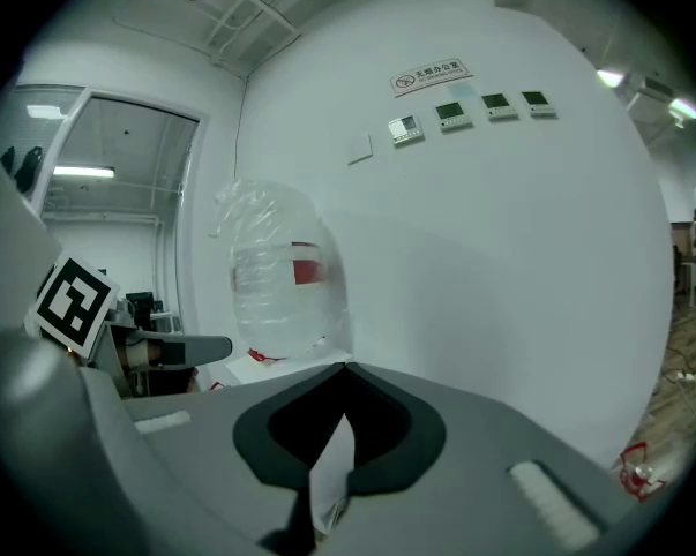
Prompt: Figure out whether the spot at (447,322) or the spot at (389,205) is nearer the camera.
Response: spot at (447,322)

Prompt: Figure out whether the spot at (210,307) or the spot at (429,276) is nearer the camera.
Response: spot at (429,276)

Prompt: Figure out whether the spot at (491,275) or the spot at (449,376) is nearer the camera.
Response: spot at (491,275)

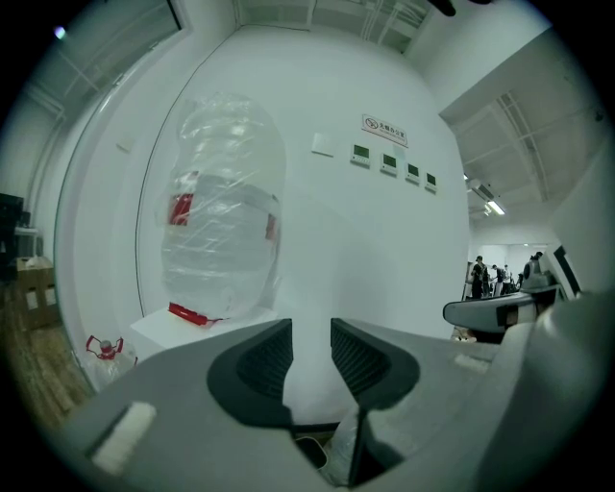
Prompt: Figure out whether the spot at (331,172) or the spot at (196,134) is nearer the camera.
Response: spot at (196,134)

Prompt: Figure out whether the spot at (382,275) or the spot at (238,136) is nearer the camera.
Response: spot at (238,136)

Prompt: Figure out whether the spot at (220,234) or the spot at (280,252) is nearer the camera.
Response: spot at (220,234)

